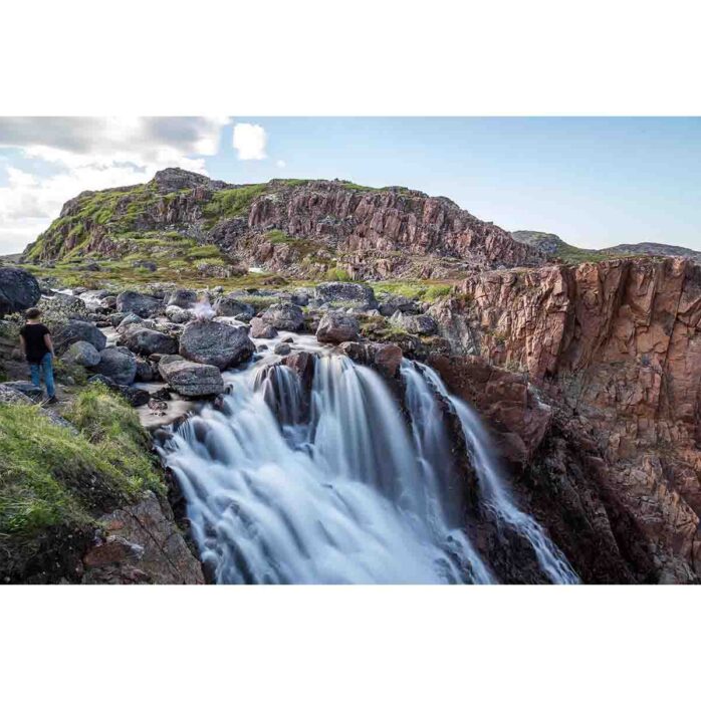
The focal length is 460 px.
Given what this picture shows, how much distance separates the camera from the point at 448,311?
629 inches

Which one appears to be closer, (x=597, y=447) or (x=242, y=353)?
(x=242, y=353)

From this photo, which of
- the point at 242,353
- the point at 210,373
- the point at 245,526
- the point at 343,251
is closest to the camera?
the point at 245,526

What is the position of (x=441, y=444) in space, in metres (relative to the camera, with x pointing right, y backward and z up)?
(2.00, -10.14, -2.06)

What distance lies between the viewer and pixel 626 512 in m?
13.5

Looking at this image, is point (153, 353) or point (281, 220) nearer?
point (153, 353)

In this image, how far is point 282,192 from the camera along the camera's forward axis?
77495mm

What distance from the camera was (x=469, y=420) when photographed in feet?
36.5

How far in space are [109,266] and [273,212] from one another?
118 ft

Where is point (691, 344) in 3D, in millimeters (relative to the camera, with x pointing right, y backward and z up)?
(10985, -14852, 181)

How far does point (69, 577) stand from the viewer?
326 cm

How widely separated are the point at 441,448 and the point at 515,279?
8.05m

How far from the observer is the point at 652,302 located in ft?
48.6

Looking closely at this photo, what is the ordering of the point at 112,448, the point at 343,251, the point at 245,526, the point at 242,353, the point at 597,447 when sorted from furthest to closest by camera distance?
the point at 343,251
the point at 597,447
the point at 242,353
the point at 245,526
the point at 112,448

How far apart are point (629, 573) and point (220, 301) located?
14.4 m

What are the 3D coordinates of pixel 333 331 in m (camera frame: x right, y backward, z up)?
(-0.42, -11.74, 0.48)

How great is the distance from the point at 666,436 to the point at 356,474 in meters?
11.9

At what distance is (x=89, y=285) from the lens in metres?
23.7

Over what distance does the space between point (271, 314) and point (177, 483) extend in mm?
8187

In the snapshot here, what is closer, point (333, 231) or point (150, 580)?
point (150, 580)

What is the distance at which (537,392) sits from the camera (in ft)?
48.0

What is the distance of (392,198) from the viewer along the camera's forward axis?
6600 cm

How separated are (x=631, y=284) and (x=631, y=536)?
7750 mm
